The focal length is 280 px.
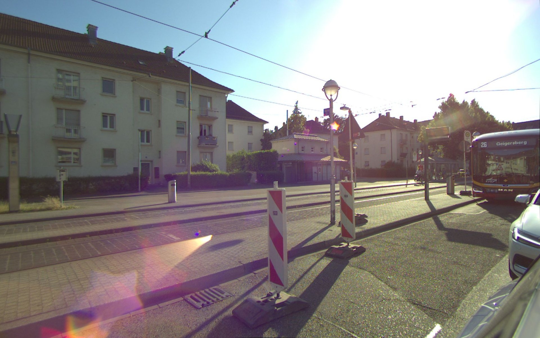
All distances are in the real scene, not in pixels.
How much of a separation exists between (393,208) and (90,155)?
22.9 metres

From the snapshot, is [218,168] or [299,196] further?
[218,168]

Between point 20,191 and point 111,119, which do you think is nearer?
point 20,191

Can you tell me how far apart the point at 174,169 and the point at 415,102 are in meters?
21.2

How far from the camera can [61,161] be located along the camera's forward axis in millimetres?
24977

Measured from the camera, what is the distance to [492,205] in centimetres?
1151

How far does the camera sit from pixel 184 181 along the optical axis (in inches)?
935

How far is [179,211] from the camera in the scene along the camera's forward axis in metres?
11.1

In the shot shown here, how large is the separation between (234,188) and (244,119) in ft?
87.6

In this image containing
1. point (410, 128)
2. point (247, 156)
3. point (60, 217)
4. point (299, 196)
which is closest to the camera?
point (60, 217)

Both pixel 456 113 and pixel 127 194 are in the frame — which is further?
pixel 456 113

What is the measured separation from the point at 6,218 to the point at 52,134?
14.8 meters

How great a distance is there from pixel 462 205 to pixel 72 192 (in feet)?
72.7

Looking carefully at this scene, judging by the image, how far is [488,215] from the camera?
8.95 metres

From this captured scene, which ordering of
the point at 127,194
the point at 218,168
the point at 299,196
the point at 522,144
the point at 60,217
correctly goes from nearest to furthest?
the point at 60,217 → the point at 522,144 → the point at 299,196 → the point at 127,194 → the point at 218,168

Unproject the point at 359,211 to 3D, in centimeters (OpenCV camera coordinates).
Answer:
(308, 145, 920)

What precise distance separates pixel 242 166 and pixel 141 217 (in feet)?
84.2

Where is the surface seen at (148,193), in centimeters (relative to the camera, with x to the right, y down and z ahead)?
(-840, 190, 1980)

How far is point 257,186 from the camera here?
87.0 ft

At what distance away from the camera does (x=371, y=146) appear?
6465cm

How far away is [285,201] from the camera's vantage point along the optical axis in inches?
517

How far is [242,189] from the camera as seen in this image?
72.8ft

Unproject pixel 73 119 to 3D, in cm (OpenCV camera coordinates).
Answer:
(-1528, -354, 2214)
